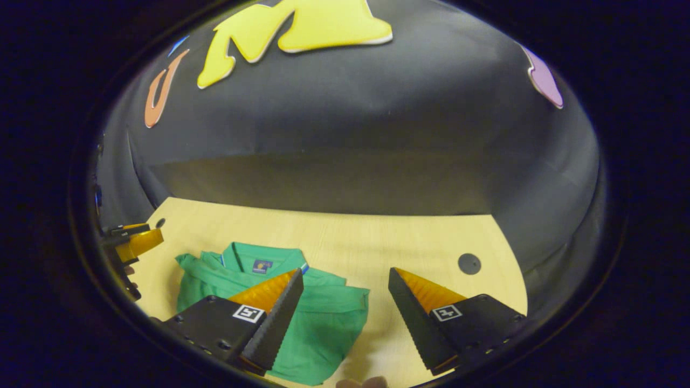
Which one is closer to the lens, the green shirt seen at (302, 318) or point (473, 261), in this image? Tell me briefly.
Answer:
The green shirt seen at (302, 318) is closest.
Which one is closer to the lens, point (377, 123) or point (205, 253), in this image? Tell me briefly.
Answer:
Point (377, 123) is closest.
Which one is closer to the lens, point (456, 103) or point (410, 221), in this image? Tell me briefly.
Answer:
Point (456, 103) is closest.
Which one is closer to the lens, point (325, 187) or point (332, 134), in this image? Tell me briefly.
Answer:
Point (332, 134) is closest.
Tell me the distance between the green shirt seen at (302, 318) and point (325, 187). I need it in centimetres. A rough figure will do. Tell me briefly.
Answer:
Roughly 24 cm in a straight line.
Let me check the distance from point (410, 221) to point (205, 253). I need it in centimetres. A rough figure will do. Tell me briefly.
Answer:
Estimated: 44 cm.
